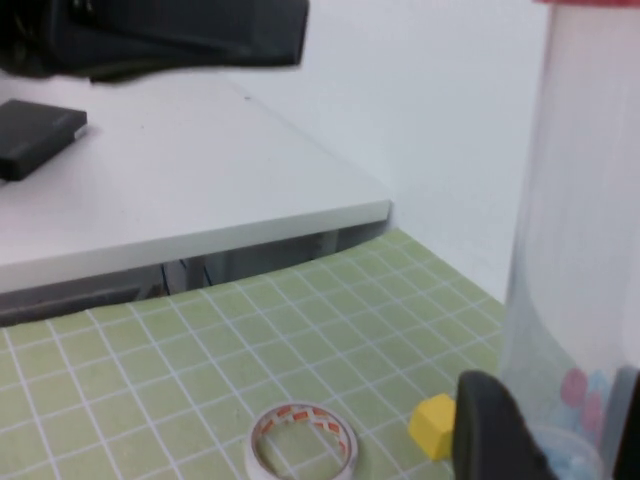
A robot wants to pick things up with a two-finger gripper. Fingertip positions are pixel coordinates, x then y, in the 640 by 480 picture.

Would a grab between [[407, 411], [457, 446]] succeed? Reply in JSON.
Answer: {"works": true}

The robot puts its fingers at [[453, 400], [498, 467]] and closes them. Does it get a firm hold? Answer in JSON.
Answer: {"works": false, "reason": "misses"}

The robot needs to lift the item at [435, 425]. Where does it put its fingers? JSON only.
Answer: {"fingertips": [[398, 417], [457, 441]]}

